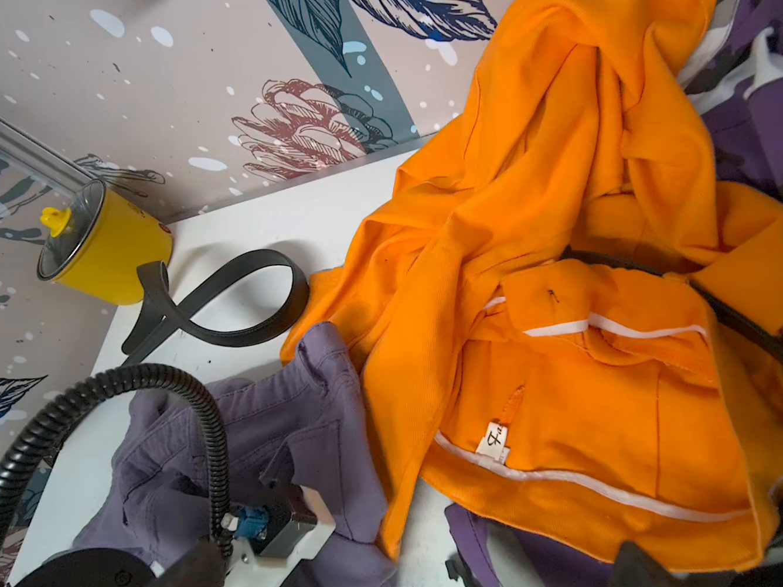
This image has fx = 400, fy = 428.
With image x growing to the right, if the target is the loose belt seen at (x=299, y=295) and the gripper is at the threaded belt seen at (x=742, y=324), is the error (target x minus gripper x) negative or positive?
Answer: negative
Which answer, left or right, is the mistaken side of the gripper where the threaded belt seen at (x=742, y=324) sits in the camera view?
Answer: left
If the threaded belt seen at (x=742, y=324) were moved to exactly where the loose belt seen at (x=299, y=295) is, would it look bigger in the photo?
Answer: no
